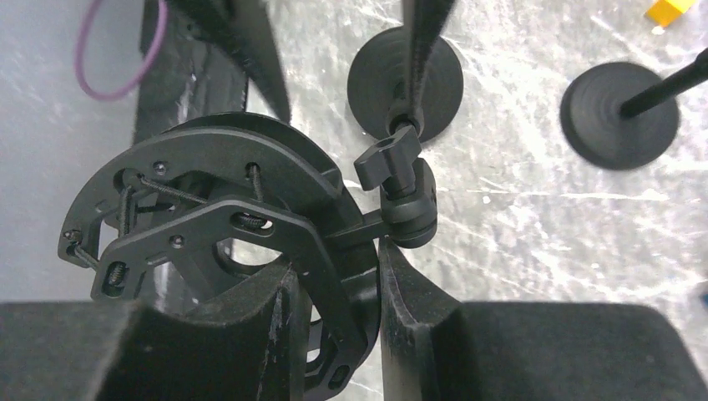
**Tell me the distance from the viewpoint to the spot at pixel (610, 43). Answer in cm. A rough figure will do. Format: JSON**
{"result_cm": 38}

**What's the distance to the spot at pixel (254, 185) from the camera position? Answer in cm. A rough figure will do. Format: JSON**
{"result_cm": 10}

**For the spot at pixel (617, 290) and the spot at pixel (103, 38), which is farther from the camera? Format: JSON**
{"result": "spot at pixel (103, 38)"}

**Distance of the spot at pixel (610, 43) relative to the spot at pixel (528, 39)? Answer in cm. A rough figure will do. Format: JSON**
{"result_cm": 9}

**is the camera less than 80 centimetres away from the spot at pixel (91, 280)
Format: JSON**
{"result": true}

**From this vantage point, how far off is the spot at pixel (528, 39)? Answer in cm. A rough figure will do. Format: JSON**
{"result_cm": 38}

